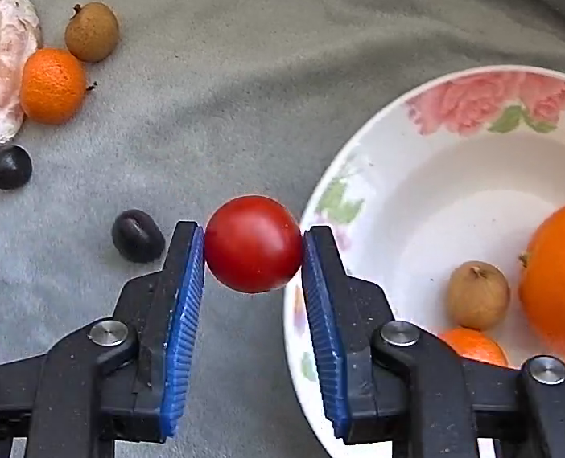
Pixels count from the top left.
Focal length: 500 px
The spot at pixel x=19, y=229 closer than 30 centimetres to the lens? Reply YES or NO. YES
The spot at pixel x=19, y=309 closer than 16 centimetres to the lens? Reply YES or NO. NO
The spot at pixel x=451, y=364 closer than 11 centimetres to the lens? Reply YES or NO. YES
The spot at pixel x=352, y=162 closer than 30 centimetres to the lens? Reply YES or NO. YES
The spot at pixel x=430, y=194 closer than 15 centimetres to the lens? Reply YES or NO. NO
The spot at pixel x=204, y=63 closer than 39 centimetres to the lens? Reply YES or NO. YES
